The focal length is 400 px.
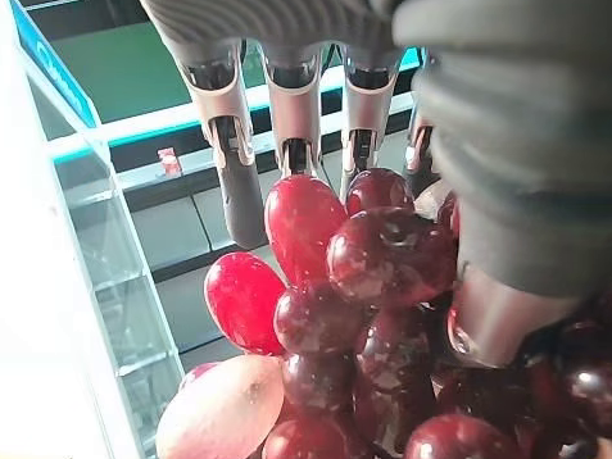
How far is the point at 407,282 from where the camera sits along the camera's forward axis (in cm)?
8.2

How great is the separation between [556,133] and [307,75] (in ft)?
0.325

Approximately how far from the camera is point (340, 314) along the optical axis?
91mm

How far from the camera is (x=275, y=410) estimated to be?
0.099m

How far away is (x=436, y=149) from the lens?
7.0cm

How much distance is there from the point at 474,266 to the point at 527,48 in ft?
0.115

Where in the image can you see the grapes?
(345,328)

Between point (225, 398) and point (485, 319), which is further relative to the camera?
point (225, 398)

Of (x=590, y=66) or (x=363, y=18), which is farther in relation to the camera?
(x=363, y=18)

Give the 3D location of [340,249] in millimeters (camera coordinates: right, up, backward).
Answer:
(7, -4, -86)

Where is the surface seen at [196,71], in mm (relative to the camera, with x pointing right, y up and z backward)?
(-30, 43, -118)

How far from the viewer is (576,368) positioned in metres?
0.072

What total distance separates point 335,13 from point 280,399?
89mm

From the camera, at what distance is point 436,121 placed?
2.54 inches

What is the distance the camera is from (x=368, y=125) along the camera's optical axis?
15.8 centimetres

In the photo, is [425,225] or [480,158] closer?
[480,158]

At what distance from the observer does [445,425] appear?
0.074 meters
